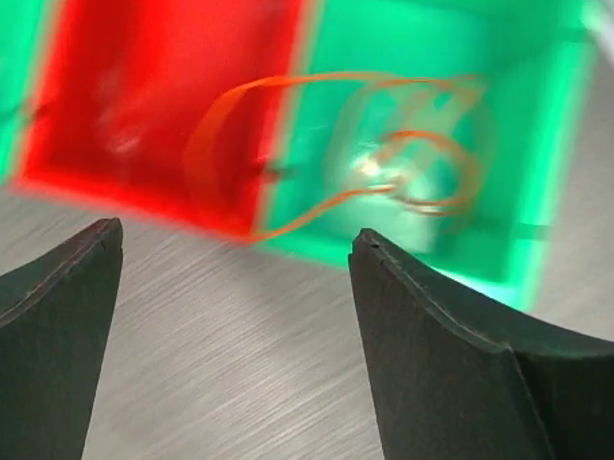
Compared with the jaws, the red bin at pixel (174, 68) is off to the left.
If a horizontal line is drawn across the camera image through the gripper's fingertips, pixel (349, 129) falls above it.
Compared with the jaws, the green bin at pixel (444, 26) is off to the right.
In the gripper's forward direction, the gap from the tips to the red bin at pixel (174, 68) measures 17.2 centimetres.
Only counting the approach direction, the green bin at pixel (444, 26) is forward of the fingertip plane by 18.1 centimetres.
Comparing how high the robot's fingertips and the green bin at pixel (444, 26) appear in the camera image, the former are lower.
